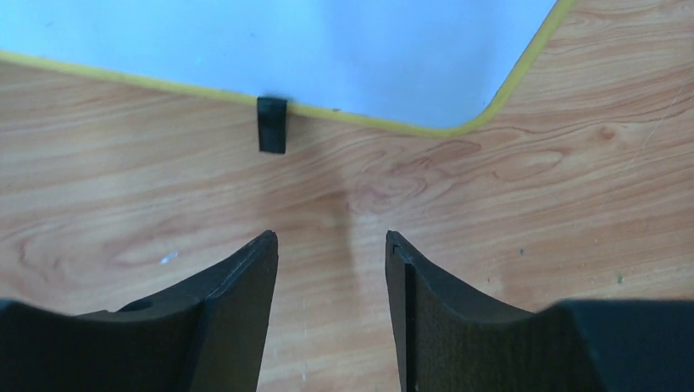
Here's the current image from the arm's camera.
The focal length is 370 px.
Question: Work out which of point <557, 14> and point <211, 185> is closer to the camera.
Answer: Point <557, 14>.

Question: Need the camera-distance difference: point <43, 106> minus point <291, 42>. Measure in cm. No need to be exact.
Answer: 4 cm.

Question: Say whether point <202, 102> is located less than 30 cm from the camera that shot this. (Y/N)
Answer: Y.

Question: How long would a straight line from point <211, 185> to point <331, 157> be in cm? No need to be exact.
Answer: 7 cm.

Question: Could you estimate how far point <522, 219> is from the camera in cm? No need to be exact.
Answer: 21 cm.

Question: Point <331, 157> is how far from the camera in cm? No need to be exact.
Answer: 20 cm.

